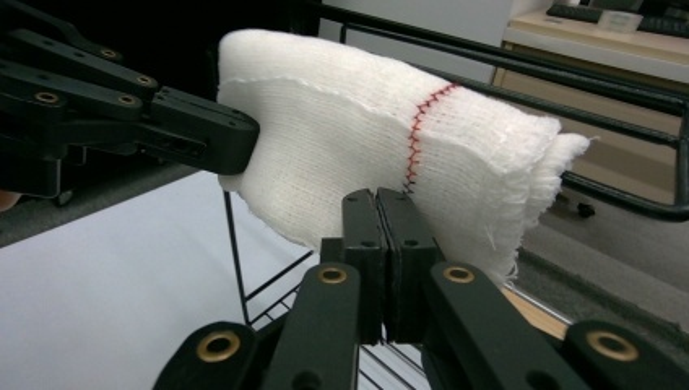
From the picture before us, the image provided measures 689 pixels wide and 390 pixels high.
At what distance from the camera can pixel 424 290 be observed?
0.238ft

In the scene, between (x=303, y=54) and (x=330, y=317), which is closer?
(x=330, y=317)

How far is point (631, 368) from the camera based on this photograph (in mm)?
47

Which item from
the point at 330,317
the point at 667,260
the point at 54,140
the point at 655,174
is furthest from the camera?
the point at 667,260

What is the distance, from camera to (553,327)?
0.382m

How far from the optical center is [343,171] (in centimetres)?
13.1

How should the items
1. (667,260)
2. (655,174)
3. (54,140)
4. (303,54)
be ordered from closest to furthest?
1. (54,140)
2. (303,54)
3. (655,174)
4. (667,260)

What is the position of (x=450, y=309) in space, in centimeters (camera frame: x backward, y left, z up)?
(-6.1, -1.8, -2.0)

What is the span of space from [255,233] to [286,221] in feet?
1.039

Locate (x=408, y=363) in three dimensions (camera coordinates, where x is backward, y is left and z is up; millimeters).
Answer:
(-322, -59, -154)

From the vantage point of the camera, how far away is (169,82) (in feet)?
4.577

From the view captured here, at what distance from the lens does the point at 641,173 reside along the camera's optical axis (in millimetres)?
1069

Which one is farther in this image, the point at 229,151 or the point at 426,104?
the point at 229,151

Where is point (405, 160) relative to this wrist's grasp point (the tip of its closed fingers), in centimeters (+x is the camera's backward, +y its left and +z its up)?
(-0.1, -1.1, 1.8)

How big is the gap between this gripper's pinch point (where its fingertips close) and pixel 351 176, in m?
0.023

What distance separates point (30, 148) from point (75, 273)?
0.345 metres

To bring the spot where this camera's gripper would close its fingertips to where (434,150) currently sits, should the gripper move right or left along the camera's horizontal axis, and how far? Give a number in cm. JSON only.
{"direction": "right", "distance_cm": 2.0}

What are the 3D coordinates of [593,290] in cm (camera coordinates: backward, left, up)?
(-121.0, -86.4, -33.0)

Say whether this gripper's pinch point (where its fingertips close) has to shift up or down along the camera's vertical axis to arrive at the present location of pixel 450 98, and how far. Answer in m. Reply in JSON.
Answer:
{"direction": "up", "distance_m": 0.038}

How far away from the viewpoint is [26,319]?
1.078 feet

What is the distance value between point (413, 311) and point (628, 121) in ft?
4.252

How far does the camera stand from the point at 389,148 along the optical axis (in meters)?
0.119

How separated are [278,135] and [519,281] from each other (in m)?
1.303

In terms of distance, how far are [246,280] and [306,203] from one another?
278 millimetres

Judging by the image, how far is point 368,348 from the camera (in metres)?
0.331

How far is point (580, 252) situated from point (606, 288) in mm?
167

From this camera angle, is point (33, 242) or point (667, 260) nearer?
point (33, 242)
